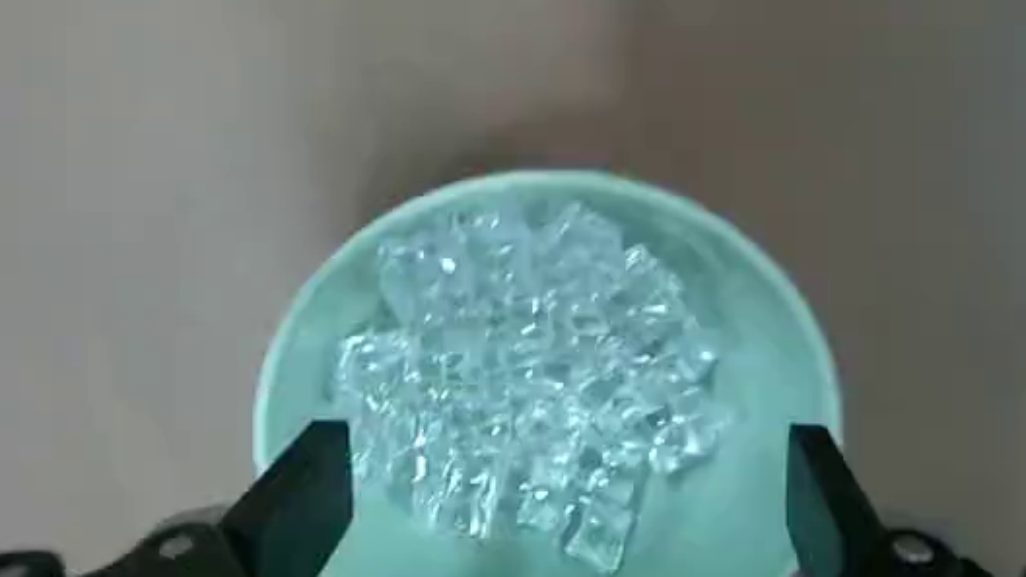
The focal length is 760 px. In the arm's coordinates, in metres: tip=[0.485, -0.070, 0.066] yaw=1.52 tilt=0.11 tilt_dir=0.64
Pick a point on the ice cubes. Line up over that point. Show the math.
Ice cubes: at (531, 356)
Spot straight below the gripper: (573, 339)
Error right in the image: about -0.011 m
Error up in the image: about -0.005 m
Image right, in the arm's axes = (cos(yaw), sin(yaw)) = (cos(1.52), sin(1.52)) = (0.051, 0.999)
Image up, in the arm's axes = (-sin(yaw), cos(yaw)) = (-0.999, 0.051)
Move = error right * image right + error up * image up = -0.011 * (0.051, 0.999) + (-0.005) * (-0.999, 0.051) = (0.004, -0.011) m
Goal = tip + move = (0.485, -0.070) + (0.004, -0.011) = (0.489, -0.081) m
Distance to move = sqrt(0.004^2 + (-0.011)^2) = 0.012 m
Already lined up (within 0.02 m)? 0.012 < 0.02, so yes
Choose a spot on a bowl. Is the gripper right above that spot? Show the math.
Bowl: at (764, 568)
Spot straight below the gripper: (573, 339)
Error right in the image: about 0.045 m
Error up in the image: about -0.045 m
Image right, in the arm's axes = (cos(yaw), sin(yaw)) = (cos(1.52), sin(1.52)) = (0.051, 0.999)
Image up, in the arm's axes = (-sin(yaw), cos(yaw)) = (-0.999, 0.051)
Move = error right * image right + error up * image up = 0.045 * (0.051, 0.999) + (-0.045) * (-0.999, 0.051) = (0.047, 0.043) m
Goal = tip + move = (0.485, -0.070) + (0.047, 0.043) = (0.532, -0.027) m
Distance to move = sqrt(0.047^2 + 0.043^2) = 0.064 m
Lined up (within 0.02 m)? 0.064 >= 0.02, so no
